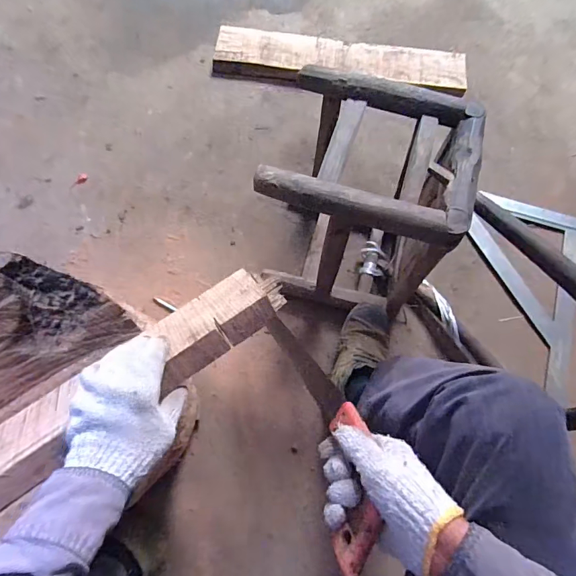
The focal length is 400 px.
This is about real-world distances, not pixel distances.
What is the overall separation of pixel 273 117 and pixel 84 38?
594mm

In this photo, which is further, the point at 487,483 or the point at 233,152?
the point at 233,152

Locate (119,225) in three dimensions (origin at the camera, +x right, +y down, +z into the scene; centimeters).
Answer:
(-39.6, -14.7, 94.5)

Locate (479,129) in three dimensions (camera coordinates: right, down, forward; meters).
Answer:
(0.294, -0.244, 0.618)

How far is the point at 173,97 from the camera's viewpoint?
108.8 centimetres

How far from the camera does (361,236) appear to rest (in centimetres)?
91.4

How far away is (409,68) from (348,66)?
162mm

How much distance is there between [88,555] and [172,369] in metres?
0.184

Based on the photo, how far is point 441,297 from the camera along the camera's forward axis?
0.858 metres

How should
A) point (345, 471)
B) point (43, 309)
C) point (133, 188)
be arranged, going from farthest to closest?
1. point (133, 188)
2. point (43, 309)
3. point (345, 471)

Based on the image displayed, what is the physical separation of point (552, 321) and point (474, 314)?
0.157m

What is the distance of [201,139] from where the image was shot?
1.052 metres

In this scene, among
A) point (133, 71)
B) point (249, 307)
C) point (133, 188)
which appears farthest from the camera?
point (133, 71)

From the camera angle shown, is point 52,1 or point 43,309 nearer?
point 43,309

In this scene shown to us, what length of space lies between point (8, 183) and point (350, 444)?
1.011 m

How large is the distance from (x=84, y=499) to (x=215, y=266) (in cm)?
61.7

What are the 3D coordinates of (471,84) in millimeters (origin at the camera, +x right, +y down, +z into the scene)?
(522, -577, 1144)

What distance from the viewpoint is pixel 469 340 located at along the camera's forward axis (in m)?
0.834

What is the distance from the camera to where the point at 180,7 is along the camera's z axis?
45.68 inches

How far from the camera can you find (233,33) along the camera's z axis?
1.087 m

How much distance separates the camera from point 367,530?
1.182 ft

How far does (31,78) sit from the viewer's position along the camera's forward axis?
3.503ft

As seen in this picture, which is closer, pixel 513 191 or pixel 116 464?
pixel 116 464
